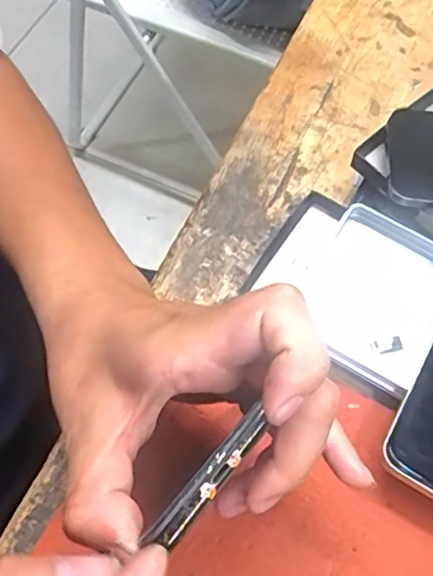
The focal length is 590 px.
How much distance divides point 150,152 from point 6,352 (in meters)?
0.934

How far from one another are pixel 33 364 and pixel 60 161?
0.145 meters

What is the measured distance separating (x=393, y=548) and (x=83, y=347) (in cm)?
20.4

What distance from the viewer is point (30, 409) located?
15.89 inches

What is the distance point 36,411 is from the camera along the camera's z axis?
0.405 m

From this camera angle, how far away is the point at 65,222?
309 millimetres

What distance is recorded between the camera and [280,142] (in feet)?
1.434

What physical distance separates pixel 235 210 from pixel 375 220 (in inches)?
3.78

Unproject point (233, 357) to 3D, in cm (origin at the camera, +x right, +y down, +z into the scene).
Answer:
(0.7, 2.4, 20.3)

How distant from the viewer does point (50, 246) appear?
0.966 ft

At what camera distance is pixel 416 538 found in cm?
31.6

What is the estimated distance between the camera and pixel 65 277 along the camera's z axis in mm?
279

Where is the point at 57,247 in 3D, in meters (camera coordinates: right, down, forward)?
(-0.075, -0.019, 0.294)

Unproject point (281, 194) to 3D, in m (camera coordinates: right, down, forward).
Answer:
(0.047, -0.066, 0.417)

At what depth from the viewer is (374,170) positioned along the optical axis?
0.381 meters

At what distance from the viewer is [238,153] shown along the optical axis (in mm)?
431
